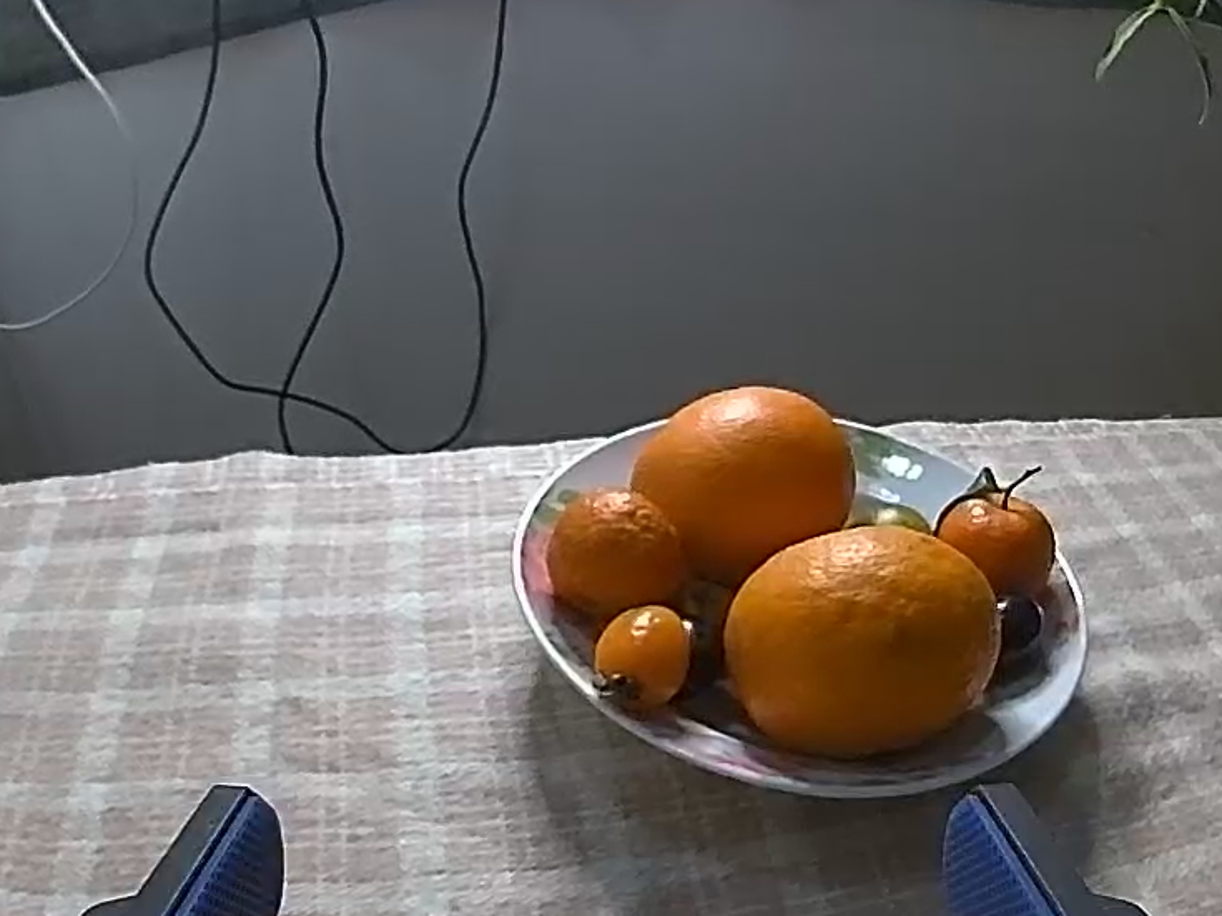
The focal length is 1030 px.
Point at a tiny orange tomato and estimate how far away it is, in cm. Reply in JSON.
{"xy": [644, 652], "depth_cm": 25.5}
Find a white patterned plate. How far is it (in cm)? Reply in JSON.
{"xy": [1054, 677], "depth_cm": 27.7}
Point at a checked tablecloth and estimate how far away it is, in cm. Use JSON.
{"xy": [4, 685], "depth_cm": 28.8}
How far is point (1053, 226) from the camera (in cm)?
71.8
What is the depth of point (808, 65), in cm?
61.6
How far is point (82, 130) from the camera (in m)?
0.537
